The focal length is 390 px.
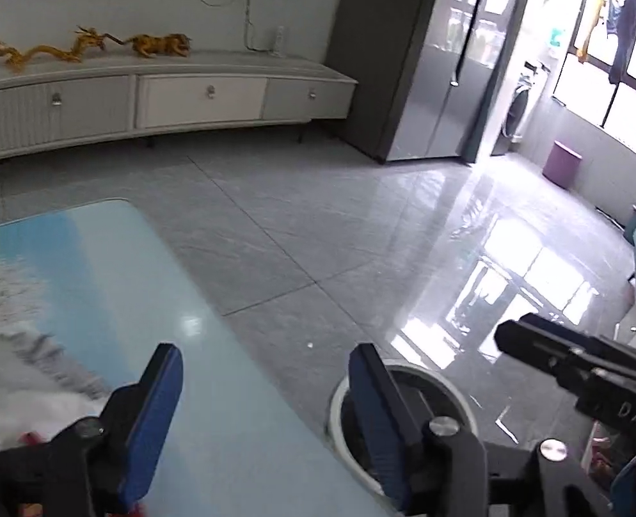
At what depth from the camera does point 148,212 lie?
121.7 cm

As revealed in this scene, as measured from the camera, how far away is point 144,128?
1.410 metres

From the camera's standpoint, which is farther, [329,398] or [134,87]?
[134,87]

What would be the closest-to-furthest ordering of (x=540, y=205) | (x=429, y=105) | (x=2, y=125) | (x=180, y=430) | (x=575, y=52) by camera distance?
1. (x=180, y=430)
2. (x=2, y=125)
3. (x=429, y=105)
4. (x=540, y=205)
5. (x=575, y=52)

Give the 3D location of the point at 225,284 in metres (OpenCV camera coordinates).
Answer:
(-0.253, 0.072, 1.059)

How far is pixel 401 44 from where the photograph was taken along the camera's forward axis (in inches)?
69.25

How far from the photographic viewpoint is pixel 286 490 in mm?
239

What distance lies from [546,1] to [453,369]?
10.668 ft

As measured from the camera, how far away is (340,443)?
0.490 m

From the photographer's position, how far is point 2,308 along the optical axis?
0.877ft

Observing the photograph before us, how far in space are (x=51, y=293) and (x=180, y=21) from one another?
5.344ft

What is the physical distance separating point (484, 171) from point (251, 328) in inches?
92.44

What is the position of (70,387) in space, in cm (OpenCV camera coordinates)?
(-15.3, 8.4, 20.3)

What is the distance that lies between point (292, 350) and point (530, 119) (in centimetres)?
377.0

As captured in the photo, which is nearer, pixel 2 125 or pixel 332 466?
pixel 332 466

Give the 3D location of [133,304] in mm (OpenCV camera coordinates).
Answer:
(-166, 43, 326)

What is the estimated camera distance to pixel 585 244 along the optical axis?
2238 mm

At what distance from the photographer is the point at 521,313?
1.361m

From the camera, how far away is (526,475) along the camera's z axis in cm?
7.1

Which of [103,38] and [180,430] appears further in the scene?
[103,38]

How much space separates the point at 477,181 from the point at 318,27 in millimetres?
1387

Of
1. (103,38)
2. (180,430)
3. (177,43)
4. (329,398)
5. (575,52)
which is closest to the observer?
(180,430)

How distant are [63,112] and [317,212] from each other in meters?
1.032
